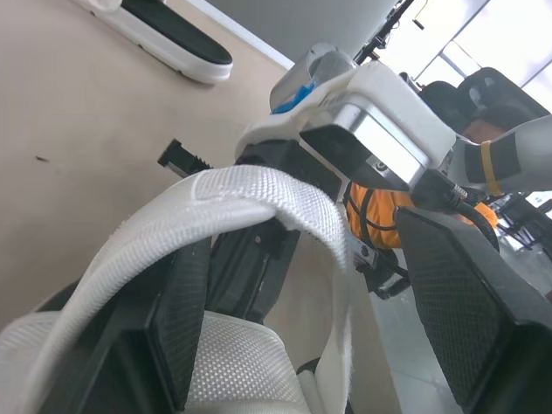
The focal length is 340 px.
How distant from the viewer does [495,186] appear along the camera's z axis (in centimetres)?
31.9

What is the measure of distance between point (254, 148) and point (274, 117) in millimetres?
19

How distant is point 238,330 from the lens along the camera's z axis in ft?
0.374

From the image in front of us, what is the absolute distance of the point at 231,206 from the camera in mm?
68

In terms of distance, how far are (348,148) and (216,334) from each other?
7.8 centimetres

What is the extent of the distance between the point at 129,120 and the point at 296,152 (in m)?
0.156

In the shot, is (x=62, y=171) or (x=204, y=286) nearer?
(x=204, y=286)

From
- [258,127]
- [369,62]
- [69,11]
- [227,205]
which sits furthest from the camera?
[69,11]

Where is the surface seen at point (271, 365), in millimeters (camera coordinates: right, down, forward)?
(-1, 49, 106)

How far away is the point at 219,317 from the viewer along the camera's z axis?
117mm

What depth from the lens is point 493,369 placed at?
0.061 m

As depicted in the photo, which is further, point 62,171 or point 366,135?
point 62,171

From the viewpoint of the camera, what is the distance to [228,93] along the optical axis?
15.77 inches

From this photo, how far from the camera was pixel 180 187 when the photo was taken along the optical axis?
0.075 meters

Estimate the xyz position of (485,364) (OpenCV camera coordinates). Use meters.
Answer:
(0.038, 0.029, 0.062)

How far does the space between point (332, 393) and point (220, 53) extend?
0.361 meters

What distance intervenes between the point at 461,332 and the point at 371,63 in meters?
0.087

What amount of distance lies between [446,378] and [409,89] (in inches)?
3.51

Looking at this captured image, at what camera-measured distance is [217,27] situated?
570mm

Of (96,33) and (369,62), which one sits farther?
(96,33)

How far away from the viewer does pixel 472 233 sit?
0.240 ft

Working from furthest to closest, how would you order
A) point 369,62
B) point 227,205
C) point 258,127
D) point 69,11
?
point 69,11 → point 258,127 → point 369,62 → point 227,205

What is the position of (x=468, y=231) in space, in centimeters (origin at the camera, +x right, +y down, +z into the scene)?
(4.2, 0.5, 7.5)
